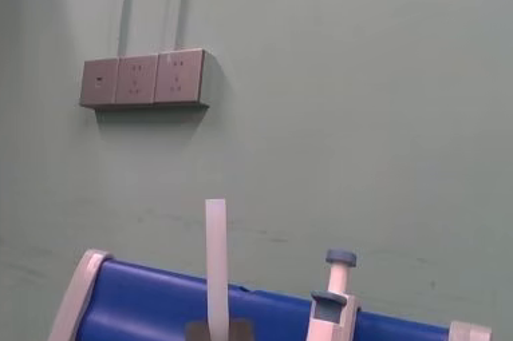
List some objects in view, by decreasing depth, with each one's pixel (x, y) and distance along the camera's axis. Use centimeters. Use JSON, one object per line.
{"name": "pink wall socket", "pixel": [99, 76], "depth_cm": 96.8}
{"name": "pink wall socket", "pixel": [137, 75], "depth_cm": 91.5}
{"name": "pink wall socket", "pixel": [181, 74], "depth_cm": 85.8}

